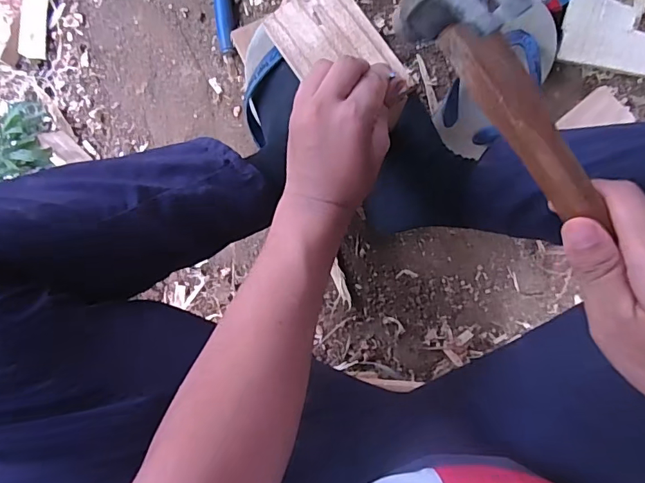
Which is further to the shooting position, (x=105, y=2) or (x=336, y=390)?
(x=105, y=2)

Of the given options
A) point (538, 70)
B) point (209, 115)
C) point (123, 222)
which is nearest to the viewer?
point (123, 222)

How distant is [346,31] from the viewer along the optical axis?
37.3 cm

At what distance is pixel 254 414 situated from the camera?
0.252m

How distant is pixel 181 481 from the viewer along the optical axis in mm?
219

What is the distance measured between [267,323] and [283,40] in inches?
9.46

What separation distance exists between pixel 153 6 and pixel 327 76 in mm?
486

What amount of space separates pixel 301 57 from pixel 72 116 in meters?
0.475

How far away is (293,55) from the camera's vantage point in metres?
0.377

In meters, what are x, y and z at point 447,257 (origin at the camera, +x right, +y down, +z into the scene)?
(0.164, 0.020, 0.622)

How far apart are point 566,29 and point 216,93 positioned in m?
0.466

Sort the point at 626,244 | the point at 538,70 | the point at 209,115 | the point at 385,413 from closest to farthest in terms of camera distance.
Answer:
the point at 626,244 → the point at 385,413 → the point at 538,70 → the point at 209,115

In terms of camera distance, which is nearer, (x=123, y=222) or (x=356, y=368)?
(x=123, y=222)

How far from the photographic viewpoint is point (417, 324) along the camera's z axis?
0.624m

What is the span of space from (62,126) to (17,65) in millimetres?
148

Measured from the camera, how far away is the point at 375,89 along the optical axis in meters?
0.322

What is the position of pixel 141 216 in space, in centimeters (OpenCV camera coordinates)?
(-13.4, -1.9, 33.8)

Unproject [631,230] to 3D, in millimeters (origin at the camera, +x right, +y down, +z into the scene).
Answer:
(150, -6, 232)

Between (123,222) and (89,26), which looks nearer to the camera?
(123,222)

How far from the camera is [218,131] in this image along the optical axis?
0.635 metres

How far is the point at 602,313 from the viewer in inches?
9.32

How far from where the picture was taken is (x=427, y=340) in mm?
625

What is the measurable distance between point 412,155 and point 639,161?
19.5 cm
